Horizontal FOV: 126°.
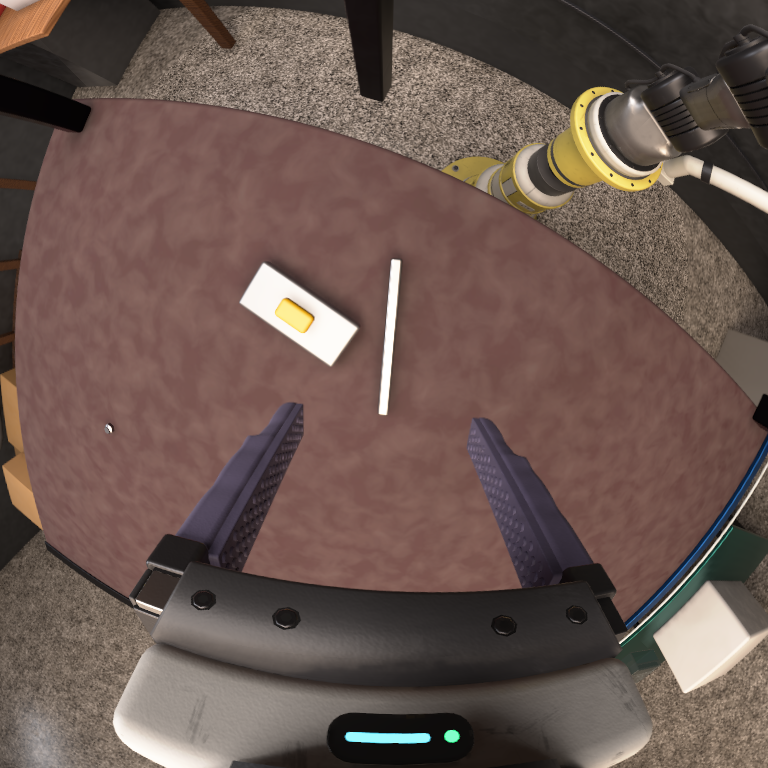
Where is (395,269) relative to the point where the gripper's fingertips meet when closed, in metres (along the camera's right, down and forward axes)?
(0.013, -0.168, 0.267)

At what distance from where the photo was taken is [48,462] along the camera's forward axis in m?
0.576

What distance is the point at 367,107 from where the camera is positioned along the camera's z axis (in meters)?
1.043

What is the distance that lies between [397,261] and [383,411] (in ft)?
0.682

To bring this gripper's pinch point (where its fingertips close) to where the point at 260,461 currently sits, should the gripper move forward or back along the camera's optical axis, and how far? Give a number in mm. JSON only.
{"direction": "back", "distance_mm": 56}

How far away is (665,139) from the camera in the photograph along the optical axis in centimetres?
25.9

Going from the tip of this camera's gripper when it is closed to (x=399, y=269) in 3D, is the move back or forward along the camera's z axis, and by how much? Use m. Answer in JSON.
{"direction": "forward", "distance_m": 0.267}

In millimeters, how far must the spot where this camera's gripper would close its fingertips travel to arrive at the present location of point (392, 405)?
344

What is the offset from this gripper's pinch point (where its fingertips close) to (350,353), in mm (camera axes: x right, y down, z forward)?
(-48, -63, 319)

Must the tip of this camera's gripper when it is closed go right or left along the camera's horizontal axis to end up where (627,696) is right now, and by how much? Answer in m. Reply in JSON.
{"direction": "right", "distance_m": 0.036}

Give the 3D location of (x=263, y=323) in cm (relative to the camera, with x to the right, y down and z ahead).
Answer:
(-17.1, -8.6, 47.3)

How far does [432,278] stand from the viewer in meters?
0.452

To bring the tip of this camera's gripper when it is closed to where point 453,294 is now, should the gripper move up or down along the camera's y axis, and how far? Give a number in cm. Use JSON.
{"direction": "up", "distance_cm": 14.2}

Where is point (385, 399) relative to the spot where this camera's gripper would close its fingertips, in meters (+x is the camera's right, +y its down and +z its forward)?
(0.001, 0.001, 0.324)

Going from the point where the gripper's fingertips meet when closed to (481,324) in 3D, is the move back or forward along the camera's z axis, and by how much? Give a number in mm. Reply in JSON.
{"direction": "forward", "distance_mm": 304}

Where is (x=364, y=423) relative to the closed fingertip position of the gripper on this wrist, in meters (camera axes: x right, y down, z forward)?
(-0.031, 0.038, 0.353)

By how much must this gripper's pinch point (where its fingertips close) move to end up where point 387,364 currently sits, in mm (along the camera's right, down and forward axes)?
(3, -47, 307)

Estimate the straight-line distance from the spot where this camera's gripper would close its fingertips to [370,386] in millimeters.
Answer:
336
